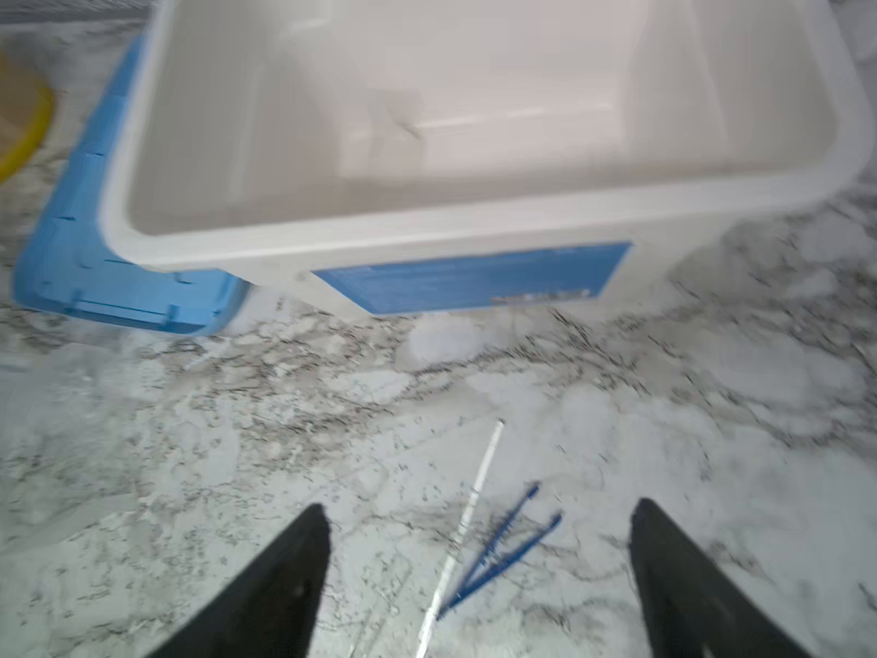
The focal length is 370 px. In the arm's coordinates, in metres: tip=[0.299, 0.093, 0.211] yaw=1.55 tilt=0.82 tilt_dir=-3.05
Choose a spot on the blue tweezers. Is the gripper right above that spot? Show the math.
Blue tweezers: pixel (473, 581)
Where the gripper would land: (500, 479)
Gap right in the image ≈ -0.020 m
Gap up in the image ≈ -0.062 m
Image right, in the arm's axes = (cos(yaw), sin(yaw)) = (cos(1.55), sin(1.55)) = (0.021, 1.000)
Image up, in the arm's axes = (-sin(yaw), cos(yaw)) = (-1.000, 0.021)
Move = gap right × image right + gap up × image up = -0.020 × (0.021, 1.000) + (-0.062) × (-1.000, 0.021) = (0.062, -0.021) m
Goal = tip + move = (0.299, 0.093) + (0.062, -0.021) = (0.361, 0.072) m
Distance to move = √(0.062² + (-0.021)²) = 0.065 m
Lined up (within 0.02 m)? 0.065 ≥ 0.02, so no
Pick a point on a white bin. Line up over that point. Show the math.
White bin: pixel (356, 135)
Where the gripper would land: (500, 479)
Gap right in the image ≈ -0.137 m
Gap up in the image ≈ 0.305 m
Image right, in the arm's axes = (cos(yaw), sin(yaw)) = (cos(1.55), sin(1.55)) = (0.021, 1.000)
Image up, in the arm's axes = (-sin(yaw), cos(yaw)) = (-1.000, 0.021)
Move = gap right × image right + gap up × image up = -0.137 × (0.021, 1.000) + 0.305 × (-1.000, 0.021) = (-0.308, -0.131) m
Goal = tip + move = (0.299, 0.093) + (-0.308, -0.131) = (-0.009, -0.038) m
Distance to move = √((-0.308)² + (-0.131)²) = 0.335 m
Lined up before the move (within 0.02 m)? 0.335 ≥ 0.02, so no
